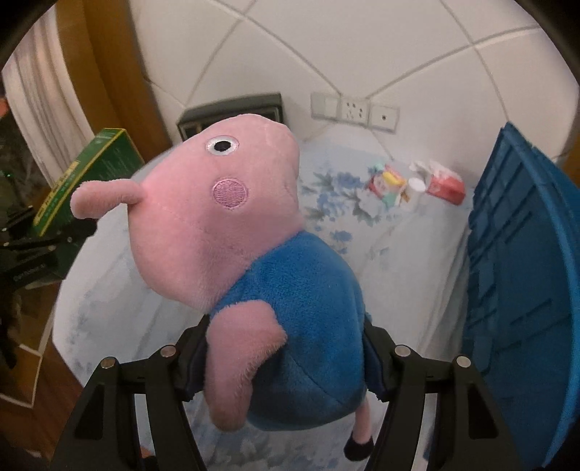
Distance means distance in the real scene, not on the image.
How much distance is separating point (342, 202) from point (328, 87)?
33.3cm

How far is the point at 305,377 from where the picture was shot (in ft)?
0.267

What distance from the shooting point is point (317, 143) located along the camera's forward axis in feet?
2.144

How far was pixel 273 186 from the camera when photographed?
101 millimetres

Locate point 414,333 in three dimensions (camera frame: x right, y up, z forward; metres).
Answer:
(0.224, -0.149, 0.324)

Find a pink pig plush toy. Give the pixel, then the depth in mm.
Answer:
(225, 217), 93 mm

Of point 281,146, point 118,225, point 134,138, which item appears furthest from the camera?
point 134,138

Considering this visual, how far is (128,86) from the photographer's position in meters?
0.490

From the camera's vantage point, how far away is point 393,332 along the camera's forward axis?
332 mm

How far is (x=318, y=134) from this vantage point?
62.5 centimetres

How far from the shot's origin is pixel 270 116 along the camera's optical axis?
486mm

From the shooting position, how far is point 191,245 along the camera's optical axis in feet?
0.308

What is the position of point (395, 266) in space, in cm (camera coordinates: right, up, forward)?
(21.4, -3.7, 40.1)

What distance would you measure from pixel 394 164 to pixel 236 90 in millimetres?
542

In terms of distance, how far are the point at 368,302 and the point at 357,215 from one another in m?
0.203

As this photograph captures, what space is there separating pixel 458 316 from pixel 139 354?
24.50 inches

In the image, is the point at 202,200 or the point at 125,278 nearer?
the point at 202,200

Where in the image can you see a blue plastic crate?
(525,308)

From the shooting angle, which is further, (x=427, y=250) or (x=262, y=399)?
(x=427, y=250)
